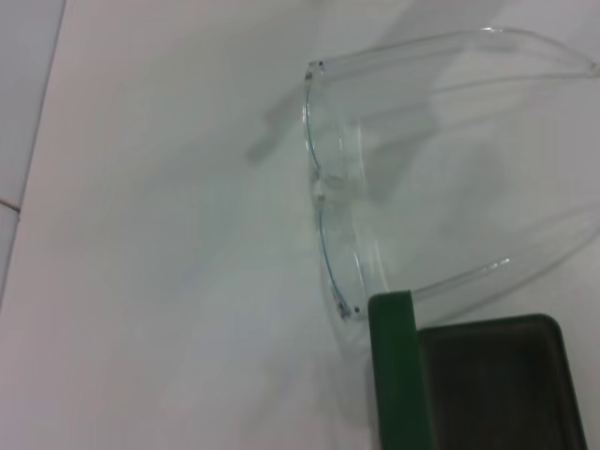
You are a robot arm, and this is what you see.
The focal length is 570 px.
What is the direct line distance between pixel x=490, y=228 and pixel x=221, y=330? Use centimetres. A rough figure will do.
That's roughly 16 centimetres.
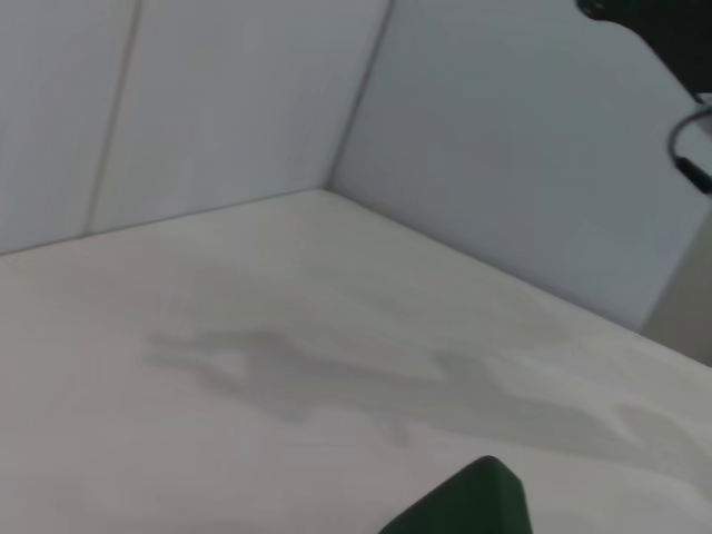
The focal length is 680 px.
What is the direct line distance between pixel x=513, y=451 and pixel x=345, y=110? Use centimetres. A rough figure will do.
That's roughly 46 centimetres.
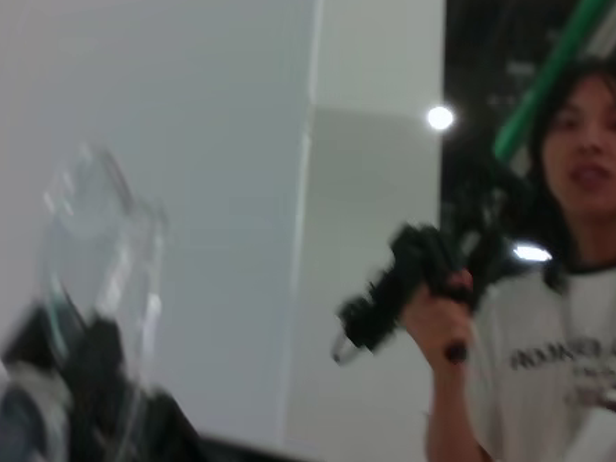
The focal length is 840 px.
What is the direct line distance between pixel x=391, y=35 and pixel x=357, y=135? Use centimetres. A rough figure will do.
That's roughly 30 centimetres.
